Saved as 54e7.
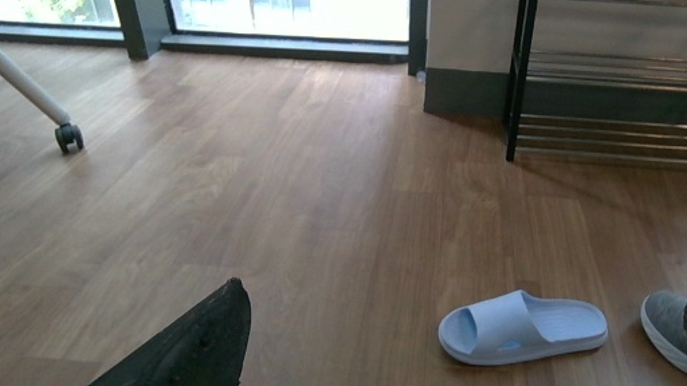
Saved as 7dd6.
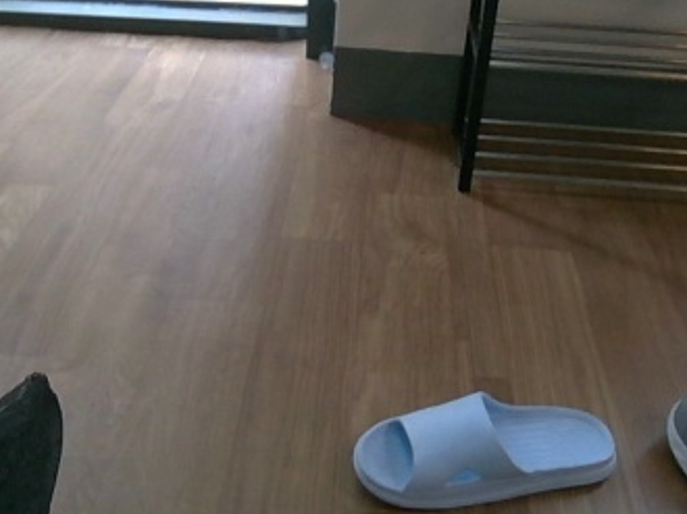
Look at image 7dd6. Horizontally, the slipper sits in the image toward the right.
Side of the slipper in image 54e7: right.
